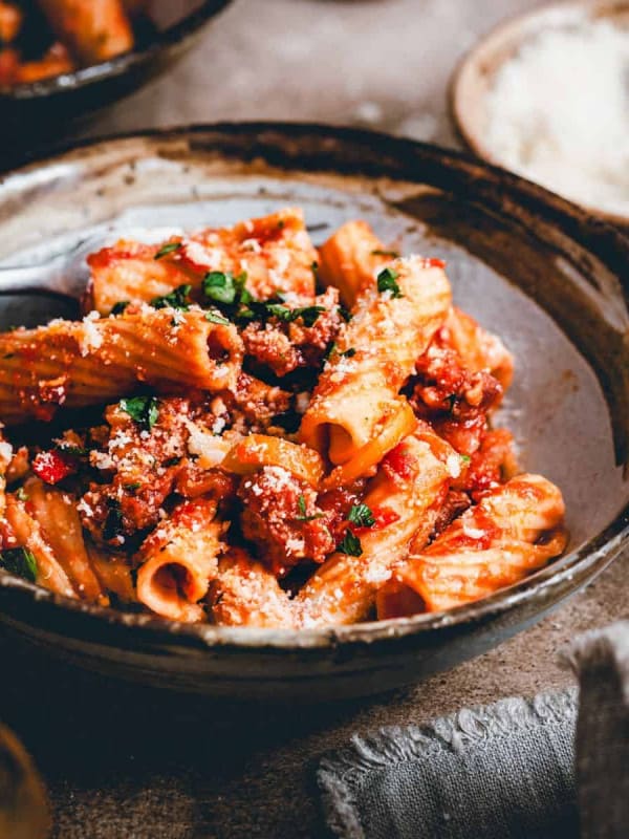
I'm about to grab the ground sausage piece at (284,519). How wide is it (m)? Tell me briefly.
I'd say 0.025 meters.
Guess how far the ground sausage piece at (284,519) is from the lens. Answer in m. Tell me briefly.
Roughly 0.366 meters.
